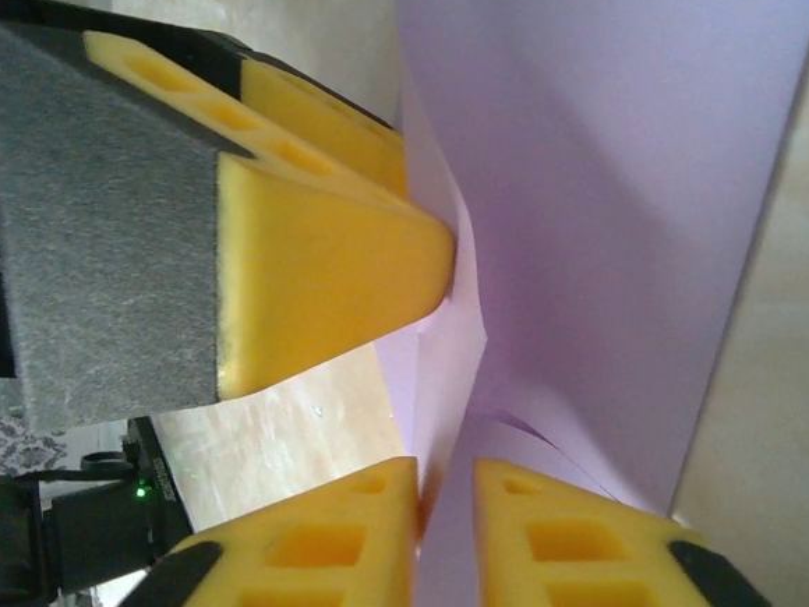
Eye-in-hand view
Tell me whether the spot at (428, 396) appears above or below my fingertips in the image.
above
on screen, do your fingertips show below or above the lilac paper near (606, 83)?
below
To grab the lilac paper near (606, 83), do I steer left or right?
right
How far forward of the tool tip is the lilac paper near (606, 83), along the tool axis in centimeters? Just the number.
3.5
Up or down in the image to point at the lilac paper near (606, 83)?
up
